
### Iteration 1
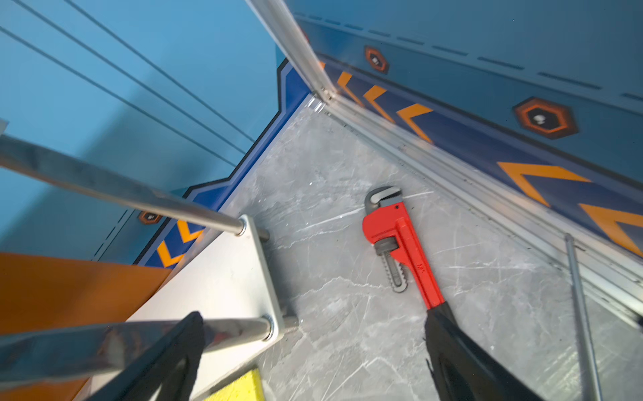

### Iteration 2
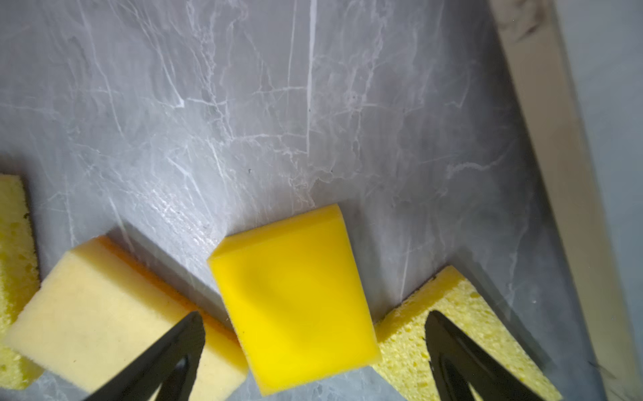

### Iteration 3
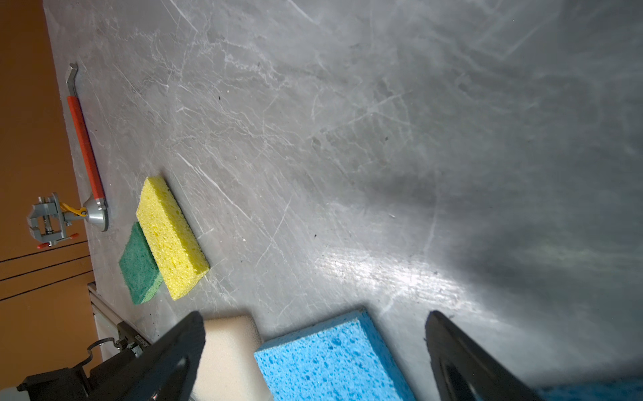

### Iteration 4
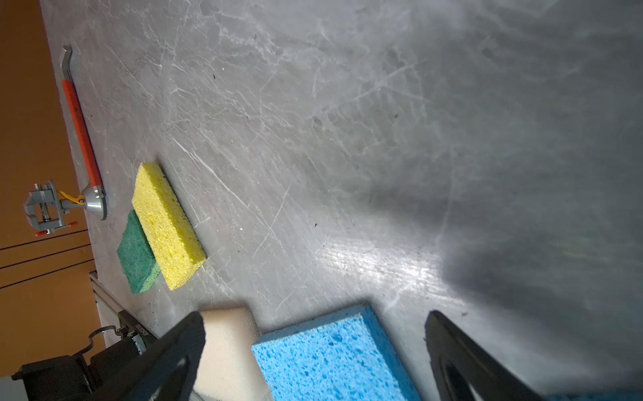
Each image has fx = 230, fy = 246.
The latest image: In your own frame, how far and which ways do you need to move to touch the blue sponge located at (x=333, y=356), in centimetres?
right 1.2 cm, then down 6.3 cm, then forward 2.4 cm
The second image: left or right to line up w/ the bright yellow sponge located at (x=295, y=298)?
left
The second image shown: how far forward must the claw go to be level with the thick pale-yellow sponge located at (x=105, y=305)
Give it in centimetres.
2.0 cm
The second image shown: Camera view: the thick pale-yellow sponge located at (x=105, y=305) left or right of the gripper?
left
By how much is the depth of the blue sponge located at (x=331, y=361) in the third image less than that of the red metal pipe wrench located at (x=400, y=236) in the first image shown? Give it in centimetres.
14.7 cm
